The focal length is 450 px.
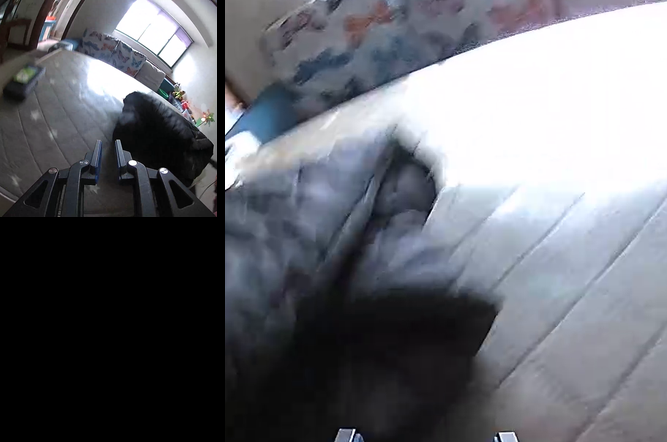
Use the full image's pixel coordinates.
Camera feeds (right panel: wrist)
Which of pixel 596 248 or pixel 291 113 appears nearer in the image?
pixel 596 248

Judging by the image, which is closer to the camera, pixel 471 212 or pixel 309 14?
pixel 471 212

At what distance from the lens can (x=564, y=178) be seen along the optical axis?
351mm

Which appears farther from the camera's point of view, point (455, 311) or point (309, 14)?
point (309, 14)

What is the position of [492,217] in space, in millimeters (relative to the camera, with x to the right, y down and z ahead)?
(35, -3, 343)

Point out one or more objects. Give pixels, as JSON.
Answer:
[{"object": "jacket", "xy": [246, 331]}]

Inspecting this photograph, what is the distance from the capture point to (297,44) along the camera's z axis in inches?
73.73

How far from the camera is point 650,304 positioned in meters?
0.228

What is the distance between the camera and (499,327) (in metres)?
0.255

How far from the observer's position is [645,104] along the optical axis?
412mm

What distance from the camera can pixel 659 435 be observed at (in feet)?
0.555

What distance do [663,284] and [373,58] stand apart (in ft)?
6.039

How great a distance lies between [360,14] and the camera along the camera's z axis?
178.5cm

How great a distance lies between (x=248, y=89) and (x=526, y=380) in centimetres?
244.1

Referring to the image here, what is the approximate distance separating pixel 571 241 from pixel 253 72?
2326 millimetres

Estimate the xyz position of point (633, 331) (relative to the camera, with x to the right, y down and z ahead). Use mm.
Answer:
(100, 54, 219)

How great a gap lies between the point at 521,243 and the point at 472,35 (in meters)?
1.654

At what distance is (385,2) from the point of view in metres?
1.752
